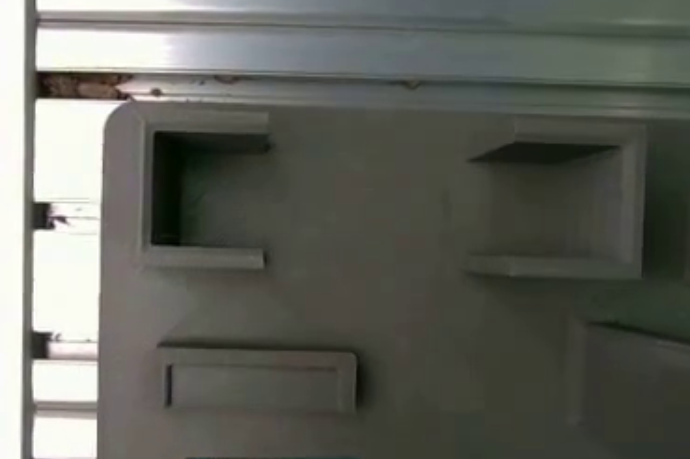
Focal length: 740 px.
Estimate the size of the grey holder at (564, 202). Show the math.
Real size ~ 3.9 cm
Opposite edges: (553, 276), (558, 119)
Size in pixels = sqrt((558 - 553)**2 + (276 - 119)**2) = 157 px
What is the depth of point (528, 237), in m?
0.22
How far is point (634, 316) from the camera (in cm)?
22.0
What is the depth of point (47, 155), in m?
0.23
